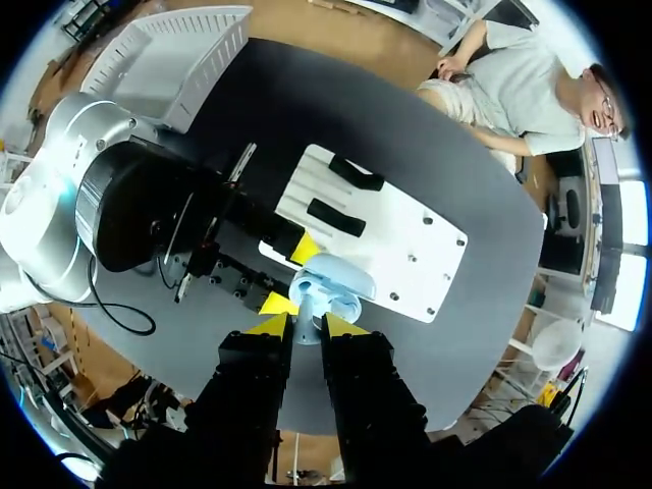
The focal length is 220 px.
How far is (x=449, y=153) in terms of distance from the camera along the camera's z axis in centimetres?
29.5

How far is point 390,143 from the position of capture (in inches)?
11.19

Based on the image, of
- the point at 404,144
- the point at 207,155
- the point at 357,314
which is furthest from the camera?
the point at 404,144

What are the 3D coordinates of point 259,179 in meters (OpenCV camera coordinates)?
(-0.072, -0.076, 0.269)

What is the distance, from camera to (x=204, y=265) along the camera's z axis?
0.137 metres

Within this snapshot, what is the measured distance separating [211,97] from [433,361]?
0.598 meters

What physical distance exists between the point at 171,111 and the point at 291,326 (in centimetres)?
27.1

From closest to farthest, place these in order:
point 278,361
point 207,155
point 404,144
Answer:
1. point 278,361
2. point 207,155
3. point 404,144

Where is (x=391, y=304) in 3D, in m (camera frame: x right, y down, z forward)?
(0.113, 0.097, 0.292)

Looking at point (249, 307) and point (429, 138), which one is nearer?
point (249, 307)

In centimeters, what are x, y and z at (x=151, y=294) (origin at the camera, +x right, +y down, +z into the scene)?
(-25.8, 9.1, 26.1)

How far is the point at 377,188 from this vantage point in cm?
24.5

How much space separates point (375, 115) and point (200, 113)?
0.871 ft

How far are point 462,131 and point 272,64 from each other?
35.3 cm

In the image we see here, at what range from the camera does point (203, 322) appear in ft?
0.893

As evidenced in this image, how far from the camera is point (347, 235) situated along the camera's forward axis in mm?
278

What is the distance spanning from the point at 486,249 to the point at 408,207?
207 mm

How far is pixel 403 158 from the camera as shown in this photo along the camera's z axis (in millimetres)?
287

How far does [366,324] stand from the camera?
0.965ft

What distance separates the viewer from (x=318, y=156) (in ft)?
0.878

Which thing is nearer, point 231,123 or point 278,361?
point 278,361

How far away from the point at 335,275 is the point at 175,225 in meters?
0.107

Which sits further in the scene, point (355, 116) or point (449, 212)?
point (449, 212)
